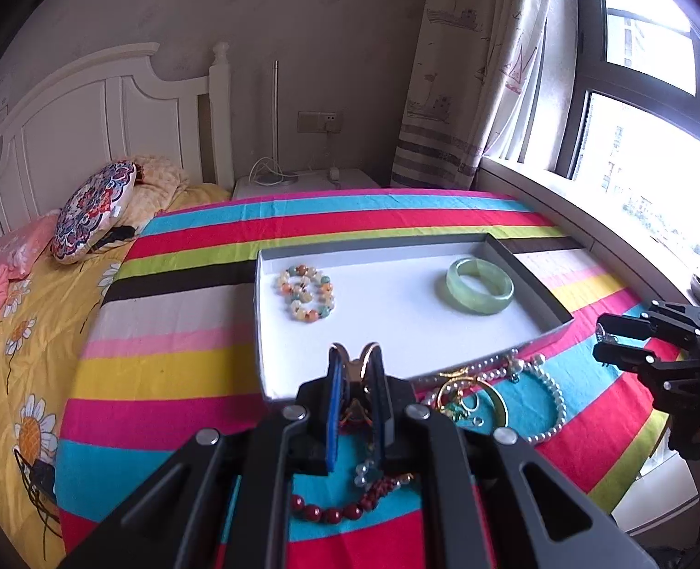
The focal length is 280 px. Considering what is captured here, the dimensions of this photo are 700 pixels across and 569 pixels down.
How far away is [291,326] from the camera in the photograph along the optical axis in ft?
0.768

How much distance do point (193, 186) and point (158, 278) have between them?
0.779 metres

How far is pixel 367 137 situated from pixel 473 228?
82.2cm

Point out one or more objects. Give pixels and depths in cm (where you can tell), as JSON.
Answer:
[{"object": "nightstand", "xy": [306, 180], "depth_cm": 96.2}, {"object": "pearl necklace", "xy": [547, 399]}, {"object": "red bead string", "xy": [330, 510]}, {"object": "green jade bangle", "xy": [480, 286]}, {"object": "striped cloth", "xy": [173, 353], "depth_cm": 20.2}, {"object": "multicolour bead bracelet", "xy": [306, 293]}]

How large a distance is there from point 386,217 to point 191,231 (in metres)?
0.293

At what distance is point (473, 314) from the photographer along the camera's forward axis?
0.258 m

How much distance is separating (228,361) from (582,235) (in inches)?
25.50

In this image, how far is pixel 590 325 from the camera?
0.254 meters

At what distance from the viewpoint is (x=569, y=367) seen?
0.208 meters

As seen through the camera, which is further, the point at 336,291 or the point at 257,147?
the point at 257,147

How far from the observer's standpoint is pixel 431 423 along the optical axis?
6.8cm

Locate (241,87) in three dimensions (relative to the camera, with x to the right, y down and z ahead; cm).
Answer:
(-39.4, -71.0, 78.7)

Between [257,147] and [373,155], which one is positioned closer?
[257,147]

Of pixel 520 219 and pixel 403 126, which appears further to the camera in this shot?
pixel 403 126

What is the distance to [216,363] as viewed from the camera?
0.658 feet

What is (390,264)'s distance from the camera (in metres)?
0.315

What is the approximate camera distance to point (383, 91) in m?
0.939

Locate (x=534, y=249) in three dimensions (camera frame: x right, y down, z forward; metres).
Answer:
(0.298, -0.058, 0.387)
